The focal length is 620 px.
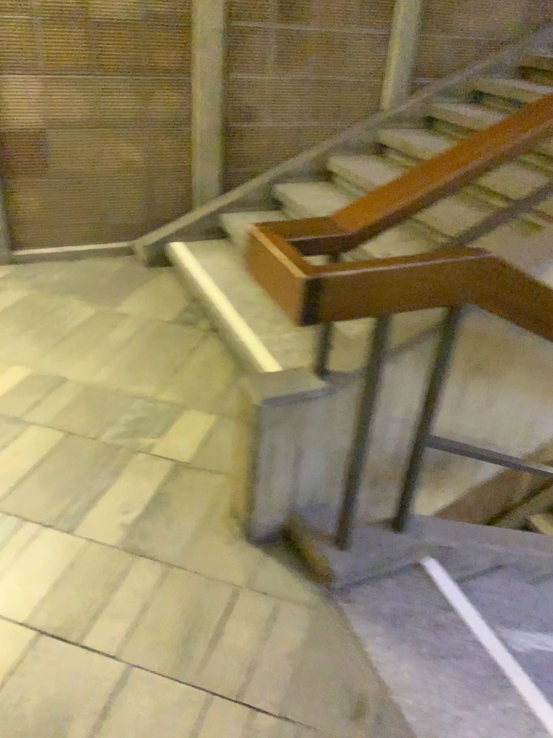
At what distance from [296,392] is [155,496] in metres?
0.65

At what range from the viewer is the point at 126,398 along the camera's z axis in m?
2.40

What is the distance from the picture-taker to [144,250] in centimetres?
356

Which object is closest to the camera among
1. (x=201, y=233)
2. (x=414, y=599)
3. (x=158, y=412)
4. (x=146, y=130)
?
(x=414, y=599)

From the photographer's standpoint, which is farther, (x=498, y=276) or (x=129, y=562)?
(x=129, y=562)

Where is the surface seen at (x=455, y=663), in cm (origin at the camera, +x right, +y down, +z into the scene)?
(44, 75, 153)

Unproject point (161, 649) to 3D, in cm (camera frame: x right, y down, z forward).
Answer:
(-28, 70, 150)

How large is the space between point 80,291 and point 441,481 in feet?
6.77

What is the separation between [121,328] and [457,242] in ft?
5.53

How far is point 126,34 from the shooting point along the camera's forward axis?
306cm

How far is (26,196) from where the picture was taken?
327cm

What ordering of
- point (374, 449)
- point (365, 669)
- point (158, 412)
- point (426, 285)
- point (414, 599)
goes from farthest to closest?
point (158, 412) → point (374, 449) → point (414, 599) → point (365, 669) → point (426, 285)

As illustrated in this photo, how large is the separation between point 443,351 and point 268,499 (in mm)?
644

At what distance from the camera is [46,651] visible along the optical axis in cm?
147

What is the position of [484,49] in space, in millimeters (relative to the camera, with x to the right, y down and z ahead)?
(1292, -1932, 3822)

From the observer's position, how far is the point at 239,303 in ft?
9.42

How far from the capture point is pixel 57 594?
1.62m

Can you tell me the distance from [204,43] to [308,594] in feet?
9.18

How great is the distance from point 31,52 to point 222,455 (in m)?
2.21

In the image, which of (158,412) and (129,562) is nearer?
(129,562)

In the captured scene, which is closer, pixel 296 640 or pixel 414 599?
pixel 296 640

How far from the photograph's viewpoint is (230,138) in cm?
354

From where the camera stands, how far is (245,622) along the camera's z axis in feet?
5.18
